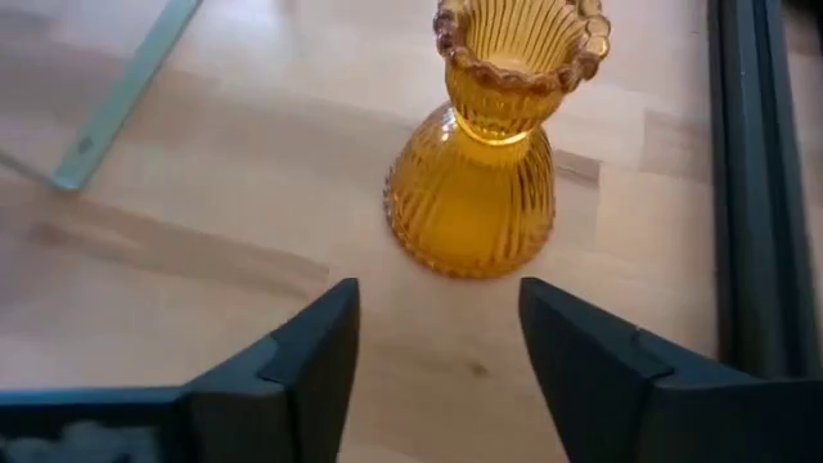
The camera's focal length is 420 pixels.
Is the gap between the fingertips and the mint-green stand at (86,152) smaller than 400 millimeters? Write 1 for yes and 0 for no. 1
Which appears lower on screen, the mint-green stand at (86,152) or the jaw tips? the jaw tips
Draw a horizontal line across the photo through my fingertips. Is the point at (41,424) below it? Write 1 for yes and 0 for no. 1
